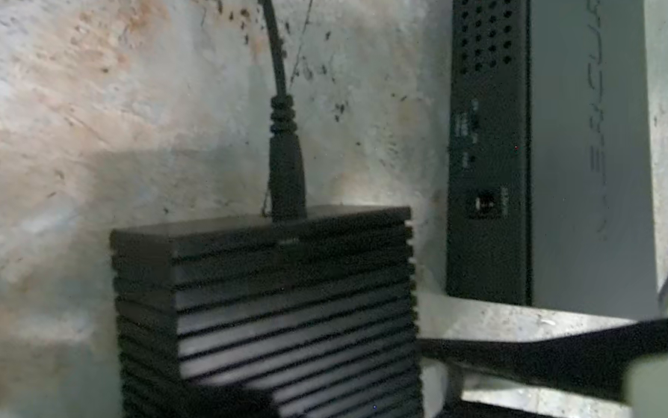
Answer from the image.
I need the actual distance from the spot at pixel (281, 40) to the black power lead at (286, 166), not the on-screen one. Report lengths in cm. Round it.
4 cm.
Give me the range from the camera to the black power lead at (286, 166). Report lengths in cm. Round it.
11 cm.
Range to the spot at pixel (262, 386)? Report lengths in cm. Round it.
10 cm.
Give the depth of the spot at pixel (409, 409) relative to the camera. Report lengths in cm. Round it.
12 cm.
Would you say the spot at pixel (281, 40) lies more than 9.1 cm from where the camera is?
Yes.
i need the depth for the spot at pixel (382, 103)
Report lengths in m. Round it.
0.17 m.
